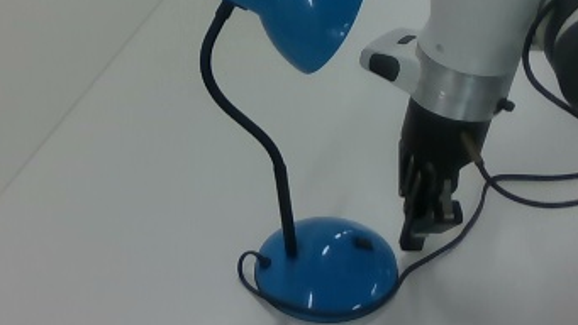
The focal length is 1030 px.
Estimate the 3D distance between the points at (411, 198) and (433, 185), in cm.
4.3
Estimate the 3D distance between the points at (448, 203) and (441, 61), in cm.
13.9
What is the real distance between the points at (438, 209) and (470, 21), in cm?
19.2
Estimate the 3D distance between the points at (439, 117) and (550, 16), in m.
0.13
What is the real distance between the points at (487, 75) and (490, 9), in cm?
6.3
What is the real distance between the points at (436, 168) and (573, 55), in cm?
19.1
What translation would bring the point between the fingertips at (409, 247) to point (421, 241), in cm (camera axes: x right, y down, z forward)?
0.8, -0.9, -2.2
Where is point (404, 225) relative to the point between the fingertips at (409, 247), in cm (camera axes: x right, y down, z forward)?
-0.8, -2.3, -1.7
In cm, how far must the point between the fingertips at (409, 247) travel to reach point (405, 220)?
3.6
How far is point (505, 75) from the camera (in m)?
0.86
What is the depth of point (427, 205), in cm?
96.5
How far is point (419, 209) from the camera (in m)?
0.97
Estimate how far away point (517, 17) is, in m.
0.82
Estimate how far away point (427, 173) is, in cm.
94.0
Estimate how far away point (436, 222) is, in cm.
91.8
